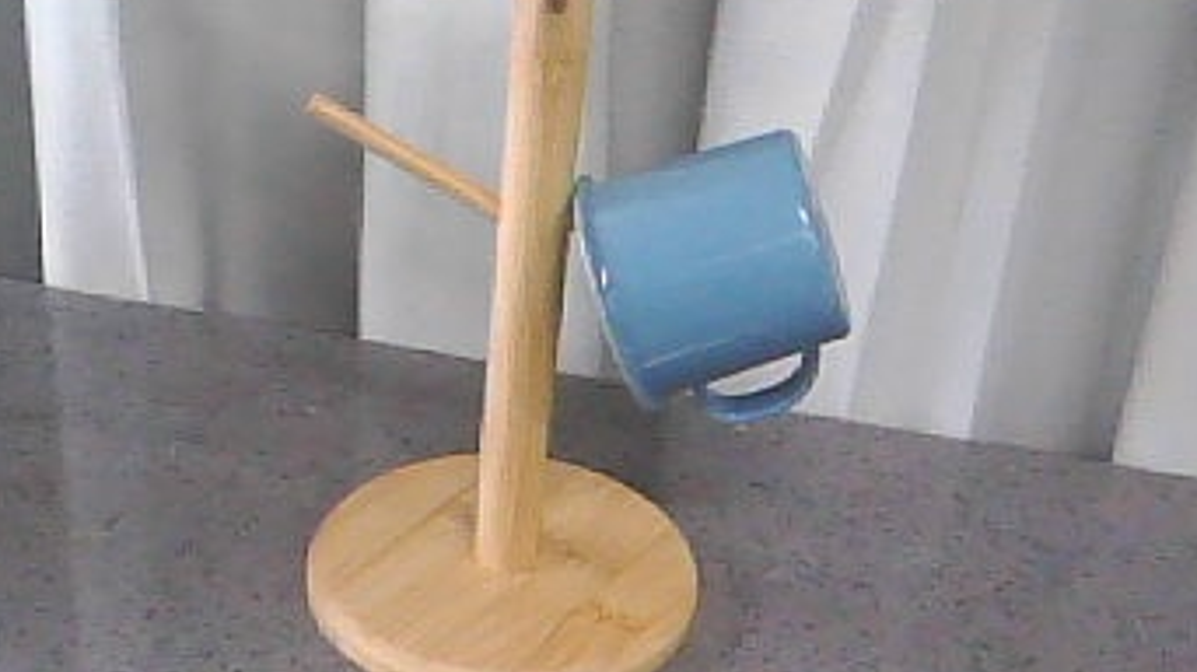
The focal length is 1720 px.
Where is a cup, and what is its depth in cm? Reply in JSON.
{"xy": [708, 253], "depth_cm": 49.1}
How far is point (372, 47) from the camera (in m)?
0.67
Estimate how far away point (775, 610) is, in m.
0.59
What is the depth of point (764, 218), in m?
0.49
